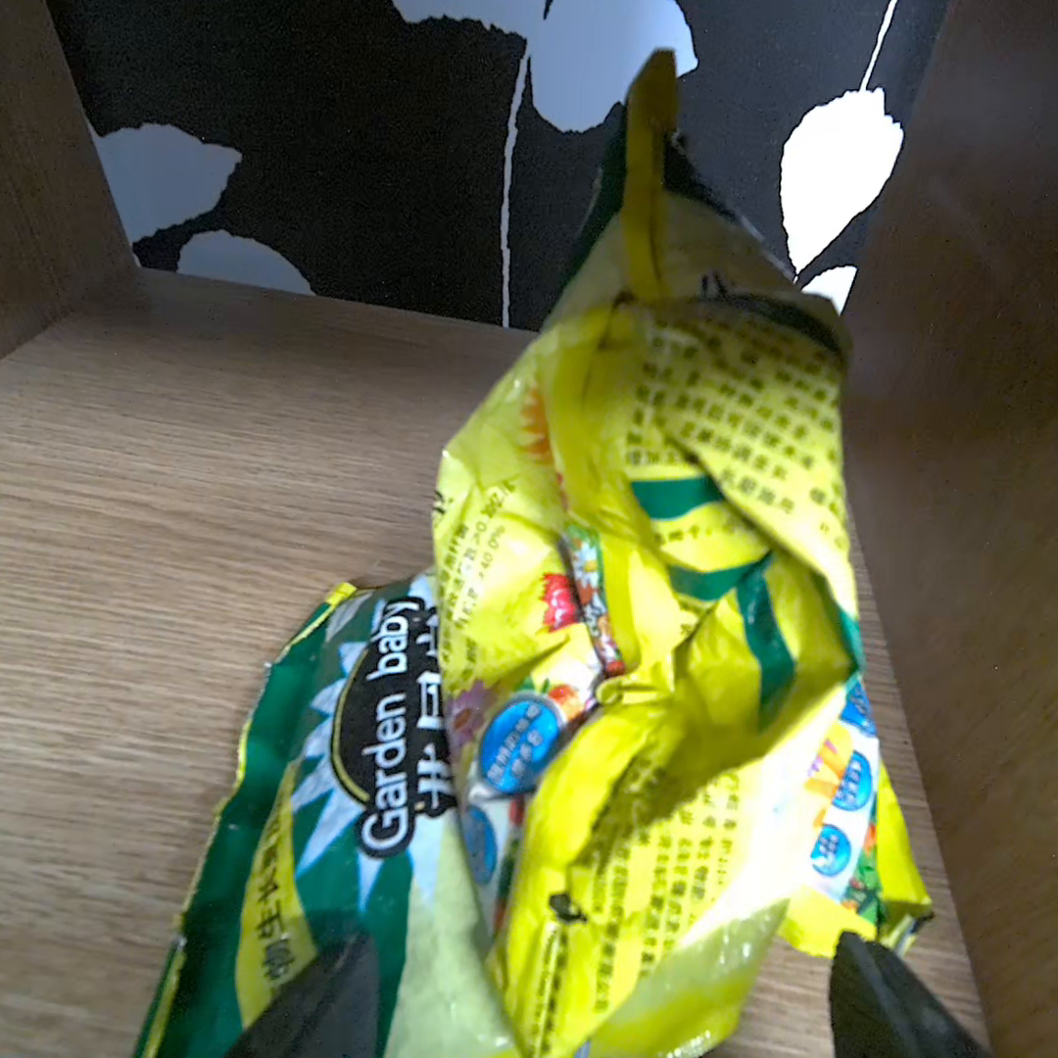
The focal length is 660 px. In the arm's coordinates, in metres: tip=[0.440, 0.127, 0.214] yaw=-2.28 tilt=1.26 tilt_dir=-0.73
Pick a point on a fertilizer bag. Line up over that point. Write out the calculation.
Fertilizer bag: at (632, 650)
Spot straight below the gripper: (599, 969)
Error right in the picture ≈ 0.002 m
Error up in the picture ≈ 0.024 m
Picture right, in the arm's axes = (cos(yaw), sin(yaw)) = (cos(-2.28), sin(-2.28)) = (-0.651, -0.759)
Picture up, in the arm's axes = (-sin(yaw), cos(yaw)) = (0.759, -0.651)
Move = error right × picture right + error up × picture up = 0.002 × (-0.651, -0.759) + 0.024 × (0.759, -0.651) = (0.017, -0.017) m
New position = tip + move = (0.440, 0.127) + (0.017, -0.017) = (0.457, 0.110) m
Length of the move = √(0.017² + (-0.017)²) = 0.024 m
Lined up already (within 0.02 m)? 0.024 ≥ 0.02, so no
